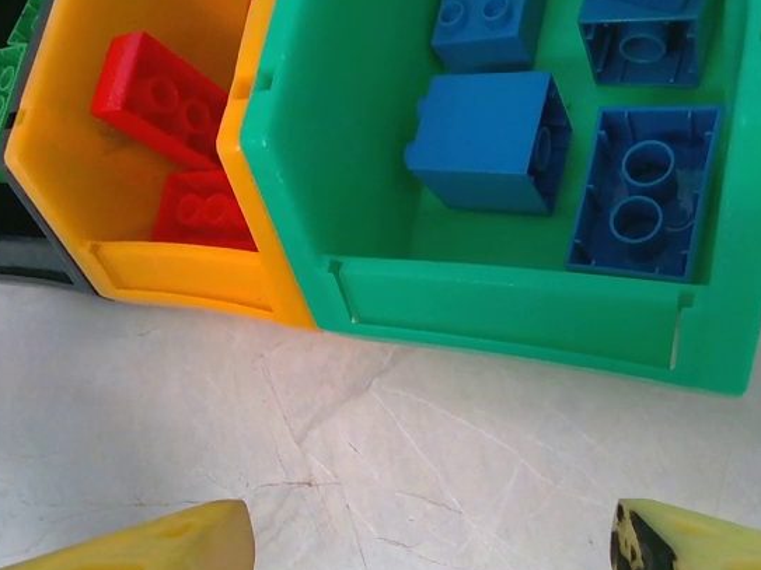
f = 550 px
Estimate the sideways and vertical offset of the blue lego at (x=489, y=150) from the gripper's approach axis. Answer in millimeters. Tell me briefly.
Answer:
Move 17 mm right and 47 mm up.
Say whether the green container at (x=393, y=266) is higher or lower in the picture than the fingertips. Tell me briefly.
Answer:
In the picture, the green container at (x=393, y=266) appears higher than the fingertips.
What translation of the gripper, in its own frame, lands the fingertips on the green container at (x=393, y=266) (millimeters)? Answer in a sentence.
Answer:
The fingertips need to go 10 mm left, 19 mm up and 74 mm forward.
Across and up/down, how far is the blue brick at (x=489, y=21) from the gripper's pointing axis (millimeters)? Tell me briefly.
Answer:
It's 20 mm right and 81 mm up.
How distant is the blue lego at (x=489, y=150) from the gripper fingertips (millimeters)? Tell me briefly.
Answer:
About 108 mm.
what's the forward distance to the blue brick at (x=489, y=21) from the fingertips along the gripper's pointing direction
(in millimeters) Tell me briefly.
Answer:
Close to 134 mm.
